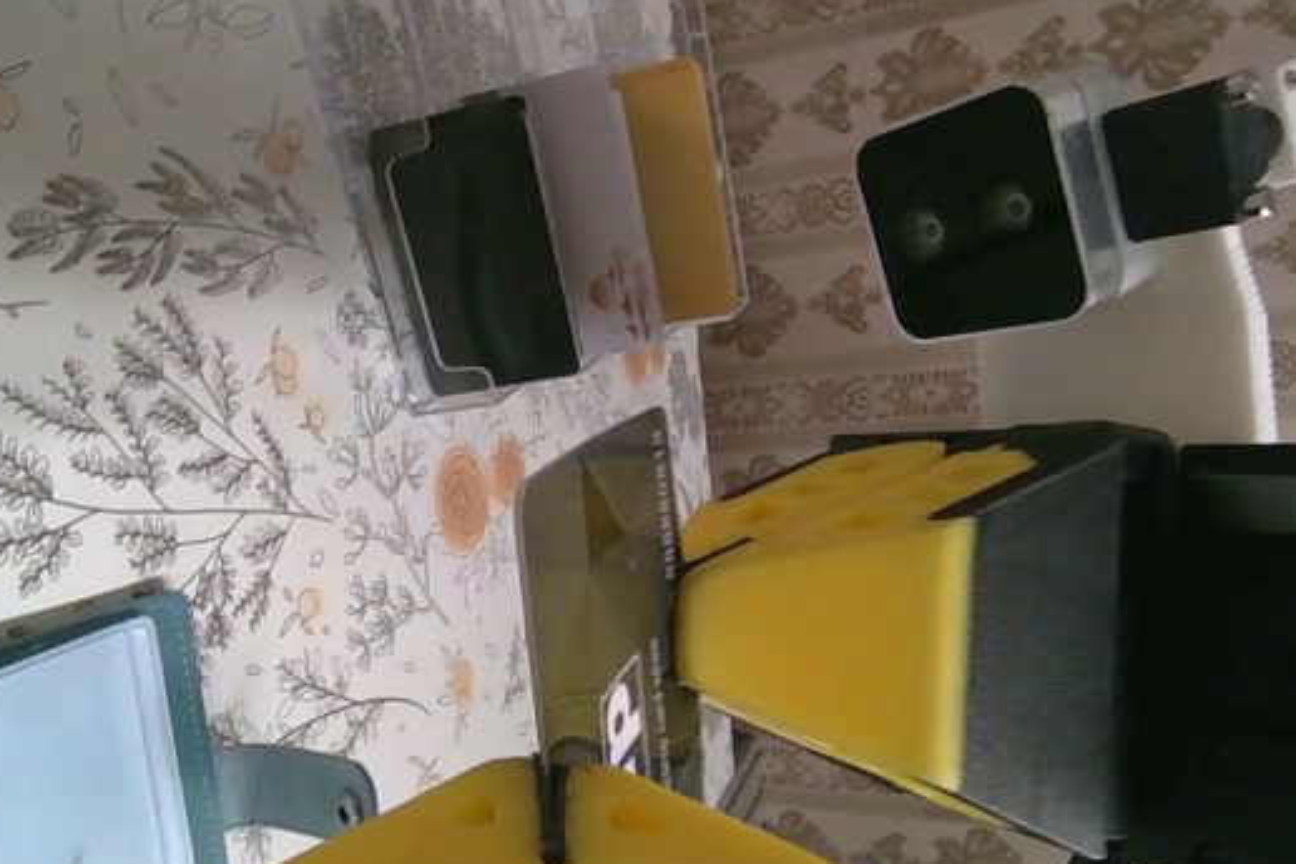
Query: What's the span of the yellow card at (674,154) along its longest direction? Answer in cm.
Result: Looks like 8.9 cm.
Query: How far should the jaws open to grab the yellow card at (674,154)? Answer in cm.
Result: The yellow card at (674,154): about 2.7 cm.
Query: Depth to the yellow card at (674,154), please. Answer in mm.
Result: Its depth is about 333 mm.
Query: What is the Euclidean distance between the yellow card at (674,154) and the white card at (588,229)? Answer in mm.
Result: Straight line: 41 mm.
